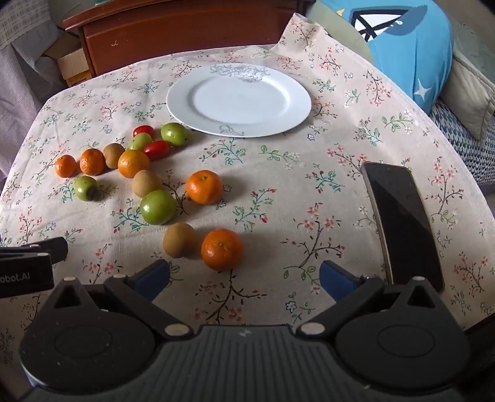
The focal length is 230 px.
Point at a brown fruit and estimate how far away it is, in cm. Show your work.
Location: (179, 240)
Edges: (181, 222), (181, 257)
Apparent span = 257 - 222 = 35 px
Physical span ~ 2.8 cm
Depth = focal length * physical span / apparent span = 230 * 2.8 / 35 = 18.4 cm
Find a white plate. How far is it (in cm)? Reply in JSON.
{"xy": [297, 102], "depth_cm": 29.5}
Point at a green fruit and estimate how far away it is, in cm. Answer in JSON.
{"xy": [175, 134], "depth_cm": 23.7}
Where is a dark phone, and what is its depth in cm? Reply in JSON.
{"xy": [402, 223], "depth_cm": 20.0}
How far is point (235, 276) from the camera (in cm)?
17.8
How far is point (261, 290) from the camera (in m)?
0.171
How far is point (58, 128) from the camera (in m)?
0.279
